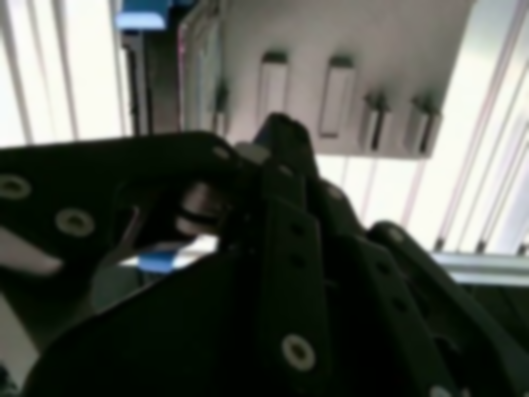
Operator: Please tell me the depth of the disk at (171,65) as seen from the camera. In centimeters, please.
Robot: 15.6 cm.
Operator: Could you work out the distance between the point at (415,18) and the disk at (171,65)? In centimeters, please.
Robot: 20.1 cm.
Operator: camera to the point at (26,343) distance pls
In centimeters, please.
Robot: 7.3 cm.
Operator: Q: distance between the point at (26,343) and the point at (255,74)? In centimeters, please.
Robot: 26.0 cm.
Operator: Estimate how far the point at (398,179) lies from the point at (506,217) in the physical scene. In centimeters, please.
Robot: 10.8 cm.
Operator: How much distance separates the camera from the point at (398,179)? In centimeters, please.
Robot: 36.3 cm.
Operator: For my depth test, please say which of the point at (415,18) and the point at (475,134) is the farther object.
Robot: The point at (475,134).
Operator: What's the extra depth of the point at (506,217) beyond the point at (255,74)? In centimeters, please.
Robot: 8.0 cm.
